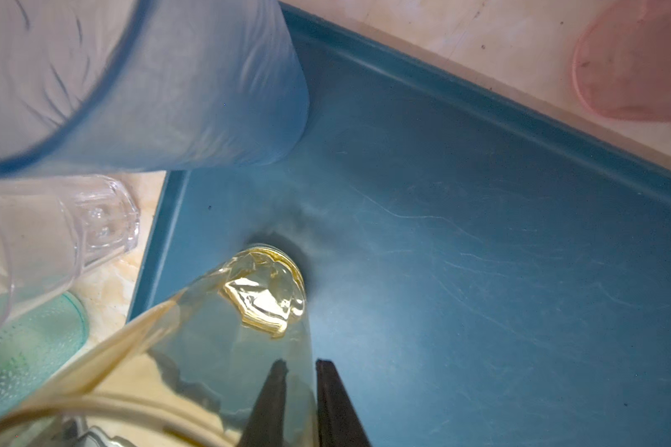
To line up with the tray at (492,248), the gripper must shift right.
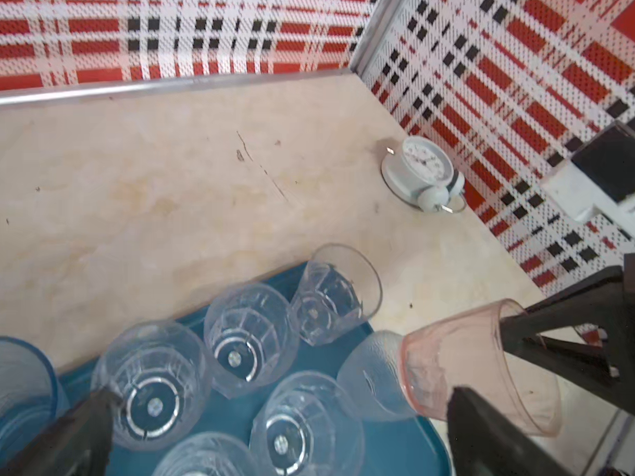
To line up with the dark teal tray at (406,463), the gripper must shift right.
